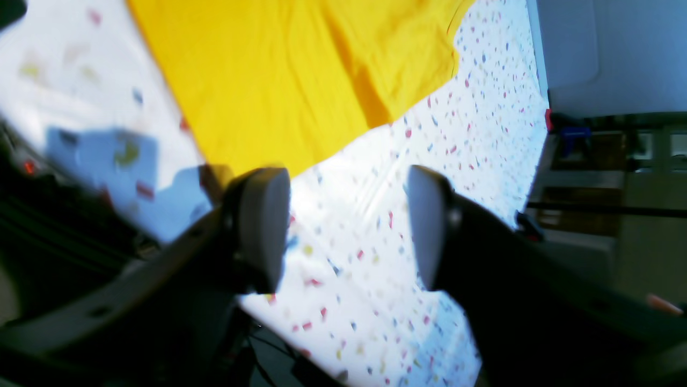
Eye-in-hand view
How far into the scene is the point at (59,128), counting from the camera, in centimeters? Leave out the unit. 13.7
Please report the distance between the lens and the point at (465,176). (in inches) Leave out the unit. 18.1
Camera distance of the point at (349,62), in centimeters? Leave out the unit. 26.4
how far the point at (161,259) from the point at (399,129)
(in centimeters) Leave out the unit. 29.3
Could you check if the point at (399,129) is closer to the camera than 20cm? No
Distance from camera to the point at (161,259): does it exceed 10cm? No
